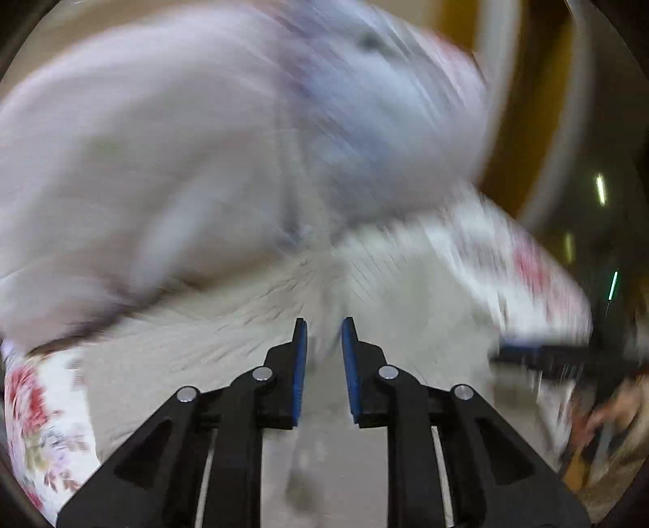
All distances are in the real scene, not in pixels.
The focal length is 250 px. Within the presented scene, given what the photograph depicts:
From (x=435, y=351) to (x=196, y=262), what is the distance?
30.4 cm

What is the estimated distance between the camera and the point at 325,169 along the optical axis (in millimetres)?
324

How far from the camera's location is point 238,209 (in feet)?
0.864

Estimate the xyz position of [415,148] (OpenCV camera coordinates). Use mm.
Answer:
(151, -199, 361)

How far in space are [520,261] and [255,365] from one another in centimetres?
59.5

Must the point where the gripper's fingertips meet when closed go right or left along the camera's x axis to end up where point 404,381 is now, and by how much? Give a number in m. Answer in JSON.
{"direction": "right", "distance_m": 0.026}

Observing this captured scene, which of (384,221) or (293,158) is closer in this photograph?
(293,158)

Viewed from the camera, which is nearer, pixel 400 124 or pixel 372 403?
pixel 372 403

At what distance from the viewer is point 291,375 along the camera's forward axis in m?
0.082

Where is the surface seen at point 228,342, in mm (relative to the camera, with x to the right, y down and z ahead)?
(-103, 80, 246)

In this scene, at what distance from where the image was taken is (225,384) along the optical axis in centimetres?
21.3

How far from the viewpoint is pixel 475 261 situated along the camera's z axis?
42.6 centimetres

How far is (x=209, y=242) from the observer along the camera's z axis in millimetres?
259

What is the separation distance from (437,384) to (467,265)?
0.865ft

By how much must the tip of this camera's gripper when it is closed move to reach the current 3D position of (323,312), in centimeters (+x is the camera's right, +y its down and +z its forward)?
(-0.2, 1.7, 16.4)

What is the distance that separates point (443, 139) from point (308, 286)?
0.366 metres

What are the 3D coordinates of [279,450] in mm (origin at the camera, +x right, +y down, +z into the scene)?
(-41, 161, 176)

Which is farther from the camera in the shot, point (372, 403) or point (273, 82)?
point (273, 82)

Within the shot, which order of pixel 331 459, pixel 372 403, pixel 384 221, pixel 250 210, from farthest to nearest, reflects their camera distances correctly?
1. pixel 384 221
2. pixel 250 210
3. pixel 331 459
4. pixel 372 403

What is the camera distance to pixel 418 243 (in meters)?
0.422

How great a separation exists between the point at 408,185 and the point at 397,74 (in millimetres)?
194

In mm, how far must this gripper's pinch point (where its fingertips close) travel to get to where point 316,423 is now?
130

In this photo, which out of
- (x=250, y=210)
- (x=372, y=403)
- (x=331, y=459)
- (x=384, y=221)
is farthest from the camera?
(x=384, y=221)

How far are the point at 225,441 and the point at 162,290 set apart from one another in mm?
267

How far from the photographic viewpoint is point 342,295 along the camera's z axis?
1.041 ft

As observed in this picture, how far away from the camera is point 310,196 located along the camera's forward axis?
33.1 centimetres

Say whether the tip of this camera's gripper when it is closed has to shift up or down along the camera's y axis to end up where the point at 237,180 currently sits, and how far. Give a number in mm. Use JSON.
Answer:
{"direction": "up", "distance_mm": 130}
